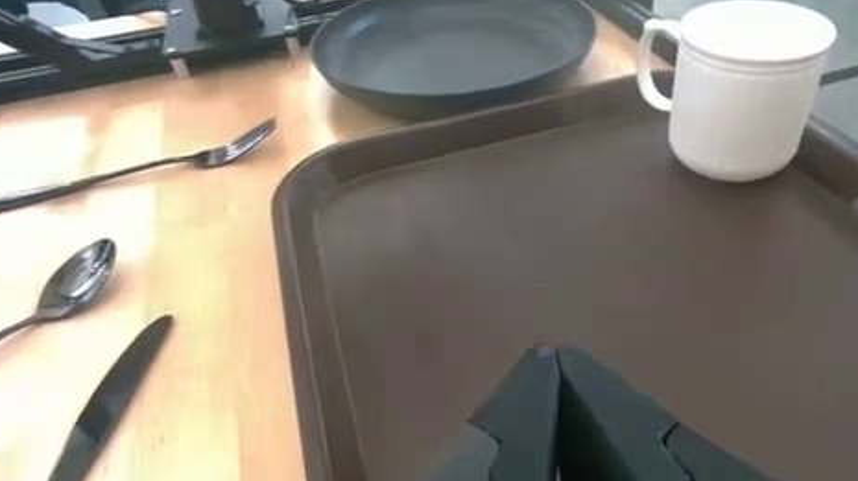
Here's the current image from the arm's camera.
[request] depth from camera for the tray at (506, 229)
[reply] Somewhere near 373 mm.
[request] width of the mug at (751, 41)?
[reply] I'd put it at 125 mm.
[request] What's the straight distance from the mug at (751, 41) over to the tray at (506, 229)?
[reply] I'd say 180 mm.
